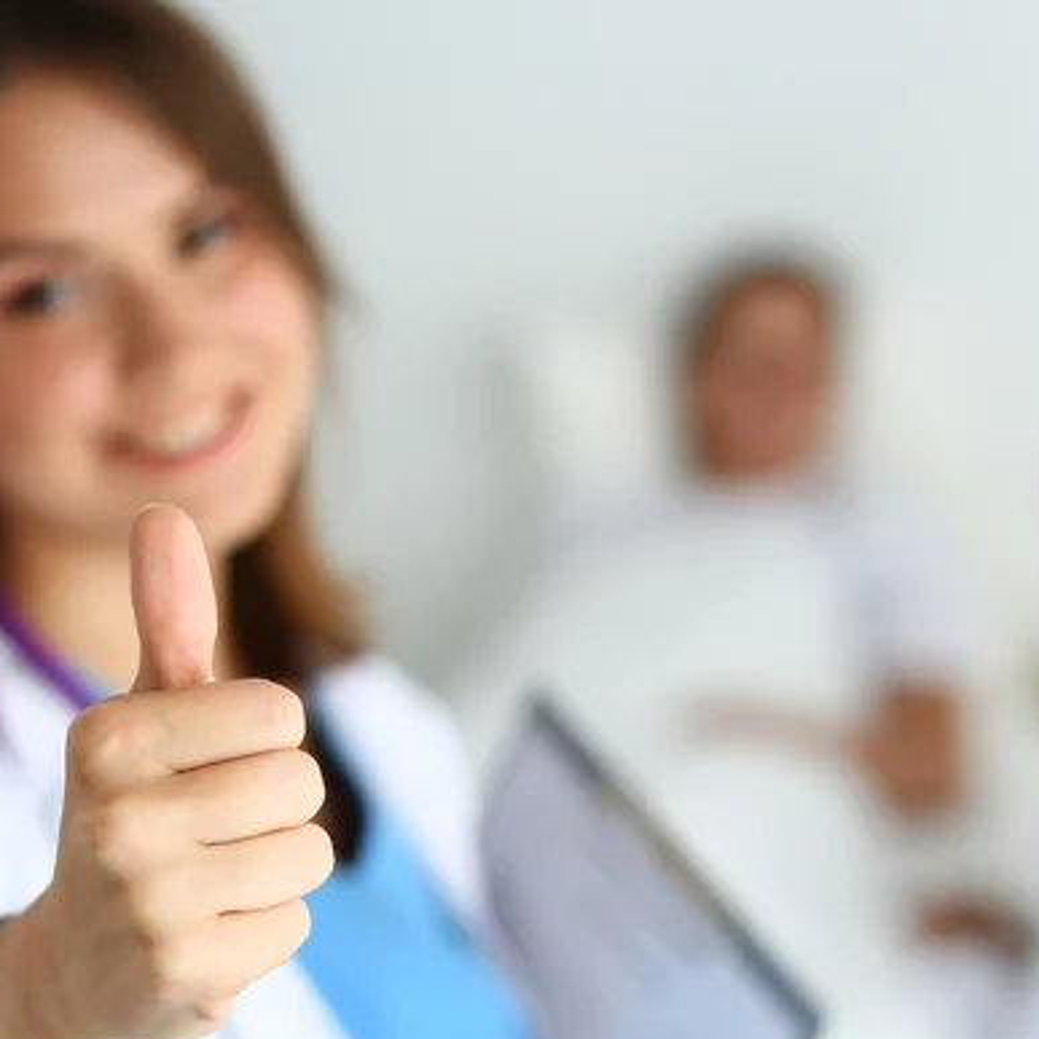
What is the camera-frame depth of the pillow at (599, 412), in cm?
173.7
